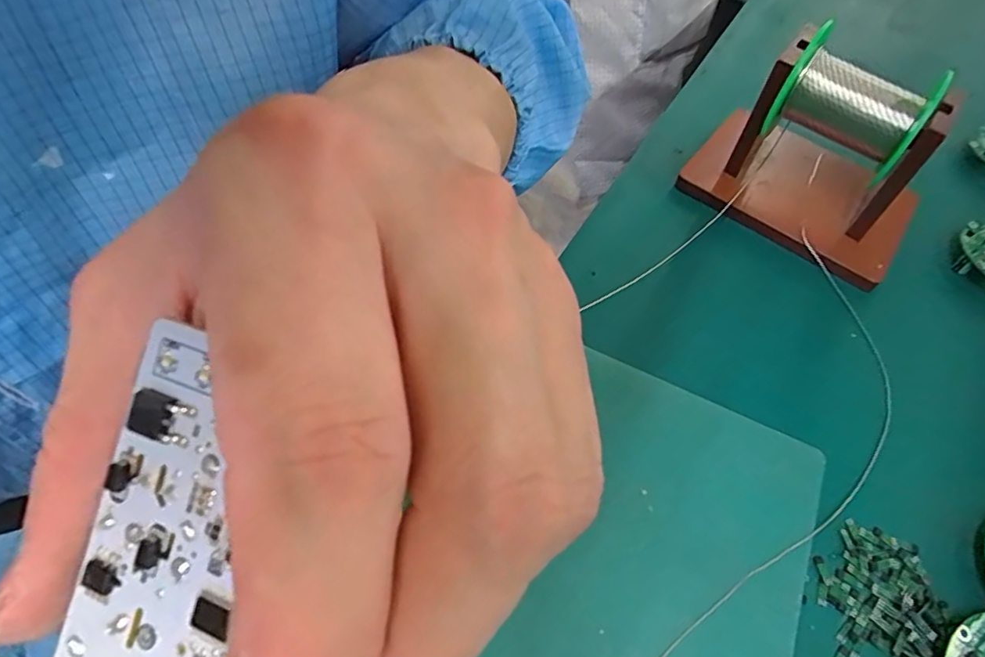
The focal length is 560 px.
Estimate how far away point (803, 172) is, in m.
0.298
